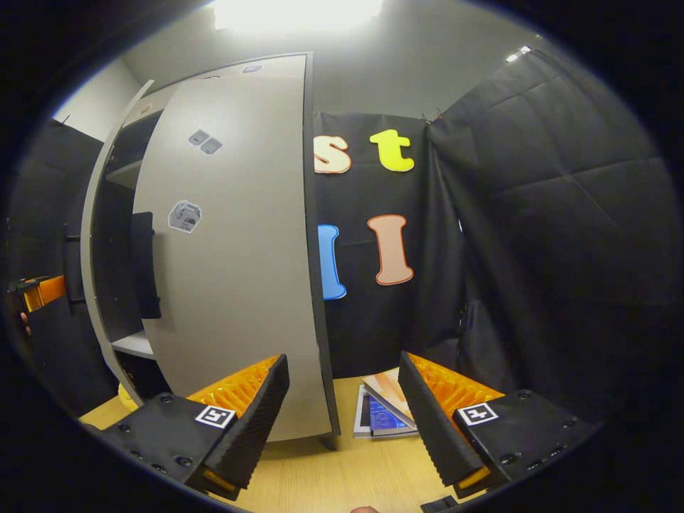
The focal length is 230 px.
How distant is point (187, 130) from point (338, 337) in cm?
90.5

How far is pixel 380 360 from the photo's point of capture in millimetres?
892

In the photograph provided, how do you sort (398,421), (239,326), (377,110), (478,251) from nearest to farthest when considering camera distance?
(239,326) → (398,421) → (478,251) → (377,110)

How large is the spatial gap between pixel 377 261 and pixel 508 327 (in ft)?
1.99

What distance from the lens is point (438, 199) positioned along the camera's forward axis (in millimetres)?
963

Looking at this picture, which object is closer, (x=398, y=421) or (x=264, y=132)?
(x=264, y=132)

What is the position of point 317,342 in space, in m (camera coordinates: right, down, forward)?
(-0.035, 0.139, 0.302)

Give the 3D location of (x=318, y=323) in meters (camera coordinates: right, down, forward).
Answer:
(-0.032, 0.106, 0.303)

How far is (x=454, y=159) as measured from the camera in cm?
84.4

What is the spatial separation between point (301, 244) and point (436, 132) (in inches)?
44.50

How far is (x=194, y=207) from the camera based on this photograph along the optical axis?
0.24m

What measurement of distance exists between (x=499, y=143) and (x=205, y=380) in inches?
41.02

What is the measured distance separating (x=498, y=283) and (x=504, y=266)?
7.7 centimetres

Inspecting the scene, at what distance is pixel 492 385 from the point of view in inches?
25.03

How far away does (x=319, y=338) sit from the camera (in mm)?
302

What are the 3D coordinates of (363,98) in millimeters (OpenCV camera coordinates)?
(126, -1056, 1027)

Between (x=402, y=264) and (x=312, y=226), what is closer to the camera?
(x=312, y=226)

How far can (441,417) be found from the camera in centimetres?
6.4

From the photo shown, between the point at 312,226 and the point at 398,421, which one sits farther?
the point at 398,421

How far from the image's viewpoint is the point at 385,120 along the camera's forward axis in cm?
102.2

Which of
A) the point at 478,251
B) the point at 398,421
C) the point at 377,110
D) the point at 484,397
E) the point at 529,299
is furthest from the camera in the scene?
the point at 377,110

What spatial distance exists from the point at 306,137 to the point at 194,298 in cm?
30.4

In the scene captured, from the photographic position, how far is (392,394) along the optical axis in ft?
1.55
